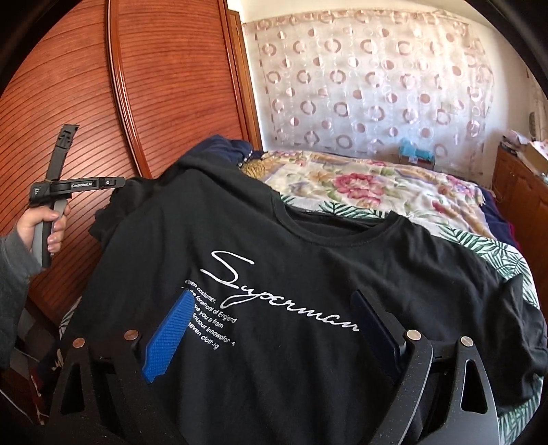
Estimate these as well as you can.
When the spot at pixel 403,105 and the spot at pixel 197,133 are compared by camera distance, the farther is the spot at pixel 403,105.
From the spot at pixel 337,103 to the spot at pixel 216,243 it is 1.84 m.
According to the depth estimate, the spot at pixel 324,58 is 1.34 m from the camera.
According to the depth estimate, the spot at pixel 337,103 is 1.57 m from the camera.
